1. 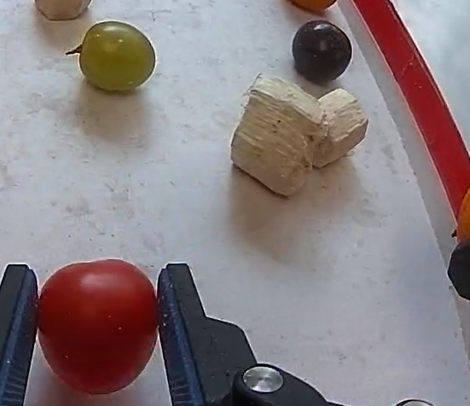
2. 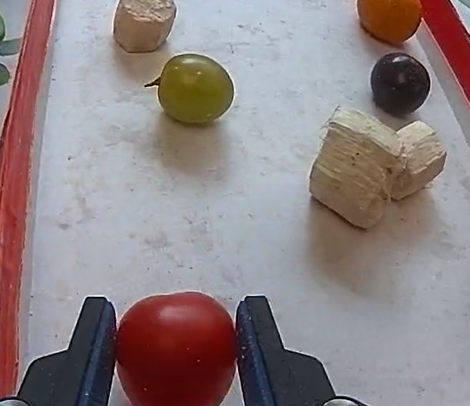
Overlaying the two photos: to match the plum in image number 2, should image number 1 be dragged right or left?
right

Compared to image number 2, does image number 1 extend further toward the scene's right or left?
right

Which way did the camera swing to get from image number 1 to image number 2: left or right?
left

